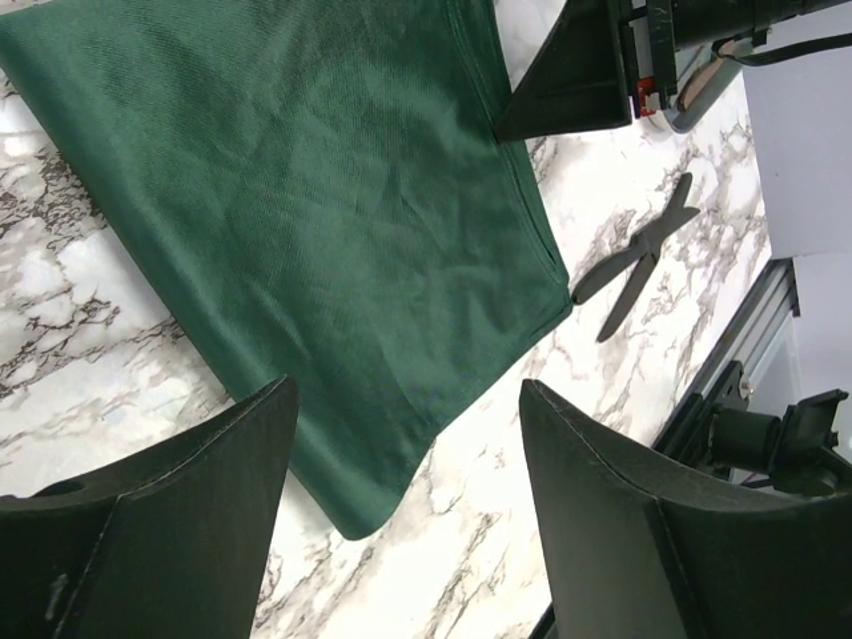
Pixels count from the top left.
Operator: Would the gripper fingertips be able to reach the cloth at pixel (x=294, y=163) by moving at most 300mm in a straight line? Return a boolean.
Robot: True
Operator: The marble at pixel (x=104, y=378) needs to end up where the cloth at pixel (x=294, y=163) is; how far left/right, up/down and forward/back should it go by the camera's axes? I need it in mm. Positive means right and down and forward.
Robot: (63, -98, 44)
